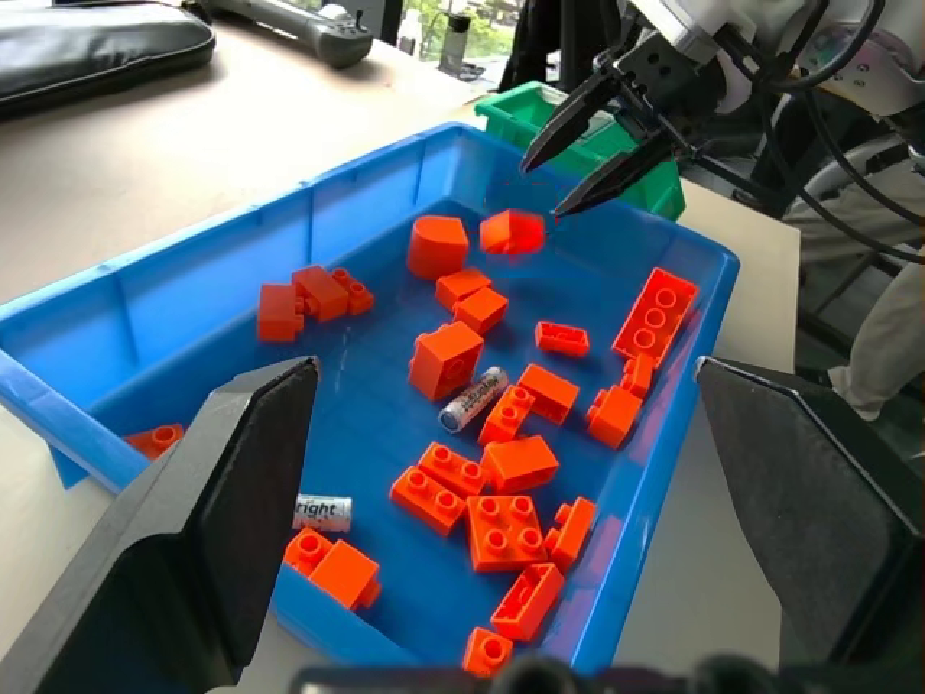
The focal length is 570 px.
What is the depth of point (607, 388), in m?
0.323
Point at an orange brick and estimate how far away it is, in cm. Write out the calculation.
Location: (554, 393)
Endpoints: (521, 380), (570, 407)
Size in the image = sqrt((570 - 521)**2 + (407 - 380)**2) = 56 px
Actual size ~ 2.8 cm
Depth = focal length * actual size / size in the image = 570 * 2.8 / 56 = 28.5 cm
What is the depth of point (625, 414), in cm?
29.1
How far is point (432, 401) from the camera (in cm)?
28.3
